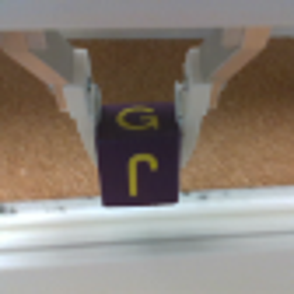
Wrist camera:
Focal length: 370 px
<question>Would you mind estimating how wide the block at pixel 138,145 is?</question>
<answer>Something like 1.3 inches.</answer>
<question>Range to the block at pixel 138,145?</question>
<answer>I'd estimate 6.1 inches.</answer>
